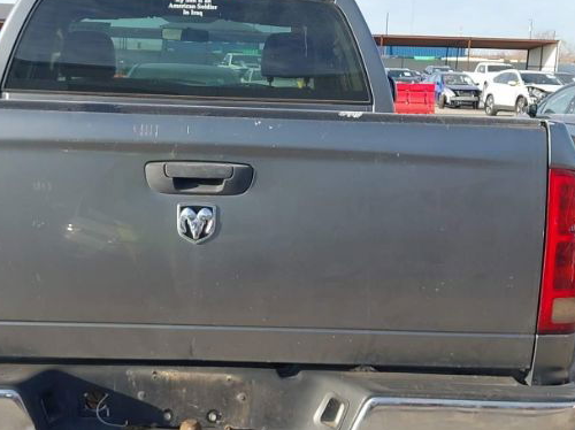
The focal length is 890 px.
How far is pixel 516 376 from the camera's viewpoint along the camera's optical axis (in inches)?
112

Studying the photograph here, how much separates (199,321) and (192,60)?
180 cm

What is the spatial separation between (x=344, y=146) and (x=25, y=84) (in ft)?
5.91

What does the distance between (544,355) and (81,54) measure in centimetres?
233

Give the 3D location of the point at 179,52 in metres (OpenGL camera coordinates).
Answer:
(-0.50, 0.75, -4.12)

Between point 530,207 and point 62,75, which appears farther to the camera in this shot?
point 62,75

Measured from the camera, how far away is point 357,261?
2662 mm

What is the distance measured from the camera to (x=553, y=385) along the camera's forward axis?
2833 millimetres

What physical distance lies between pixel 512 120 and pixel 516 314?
58 cm

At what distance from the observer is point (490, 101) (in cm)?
3008

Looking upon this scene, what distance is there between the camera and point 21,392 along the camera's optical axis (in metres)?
2.49

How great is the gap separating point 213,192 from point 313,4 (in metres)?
1.87

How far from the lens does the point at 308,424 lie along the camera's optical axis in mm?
2754

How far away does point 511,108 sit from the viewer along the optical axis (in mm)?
29389

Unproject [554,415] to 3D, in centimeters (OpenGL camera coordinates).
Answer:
(78, -59, -269)

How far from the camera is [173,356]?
2.69m

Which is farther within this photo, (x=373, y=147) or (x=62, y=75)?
(x=62, y=75)

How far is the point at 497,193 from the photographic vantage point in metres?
2.68

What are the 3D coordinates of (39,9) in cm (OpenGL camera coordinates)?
(-111, 92, -395)

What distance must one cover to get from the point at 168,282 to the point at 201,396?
40 centimetres
